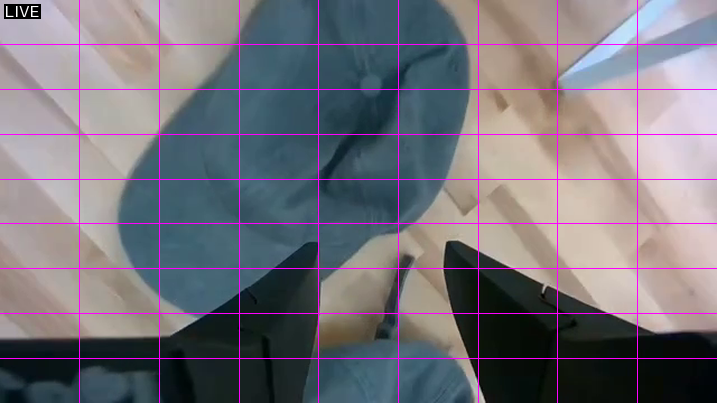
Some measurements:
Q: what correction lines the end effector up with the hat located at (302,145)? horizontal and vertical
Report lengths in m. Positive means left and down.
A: (+0.049, -0.001)
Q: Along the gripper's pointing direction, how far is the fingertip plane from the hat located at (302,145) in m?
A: 0.153
